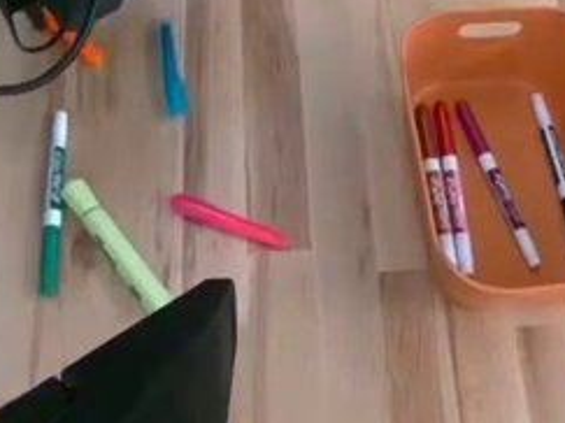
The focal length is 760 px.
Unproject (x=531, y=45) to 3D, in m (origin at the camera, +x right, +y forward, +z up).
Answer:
(0.186, 0.544, 0.124)

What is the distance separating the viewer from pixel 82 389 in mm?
74

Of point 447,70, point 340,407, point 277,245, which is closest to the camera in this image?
point 340,407

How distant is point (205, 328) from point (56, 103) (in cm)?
51.6

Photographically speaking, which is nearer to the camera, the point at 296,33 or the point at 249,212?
the point at 249,212

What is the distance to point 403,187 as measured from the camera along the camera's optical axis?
1.803ft

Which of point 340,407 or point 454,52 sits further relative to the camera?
point 454,52

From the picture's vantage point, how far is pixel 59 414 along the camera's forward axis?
70 mm

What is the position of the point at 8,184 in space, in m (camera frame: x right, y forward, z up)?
(-0.190, 0.546, 0.019)

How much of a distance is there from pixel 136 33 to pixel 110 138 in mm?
94

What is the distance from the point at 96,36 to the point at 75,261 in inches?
7.30

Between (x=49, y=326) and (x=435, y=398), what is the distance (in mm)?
254

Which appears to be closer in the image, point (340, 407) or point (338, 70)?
point (340, 407)

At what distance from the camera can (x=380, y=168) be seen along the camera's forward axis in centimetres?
55.5

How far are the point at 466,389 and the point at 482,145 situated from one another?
17.9 centimetres

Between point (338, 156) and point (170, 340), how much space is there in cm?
47.9

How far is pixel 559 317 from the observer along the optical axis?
1.677 feet

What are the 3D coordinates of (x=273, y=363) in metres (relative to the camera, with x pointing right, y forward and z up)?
(-0.005, 0.497, -0.098)

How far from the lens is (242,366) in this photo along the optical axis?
497 mm

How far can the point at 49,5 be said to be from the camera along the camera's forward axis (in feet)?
1.687

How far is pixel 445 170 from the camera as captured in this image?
0.542 m

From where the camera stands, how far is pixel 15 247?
52.7cm

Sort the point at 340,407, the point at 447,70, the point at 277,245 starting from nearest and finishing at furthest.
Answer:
the point at 340,407 → the point at 277,245 → the point at 447,70
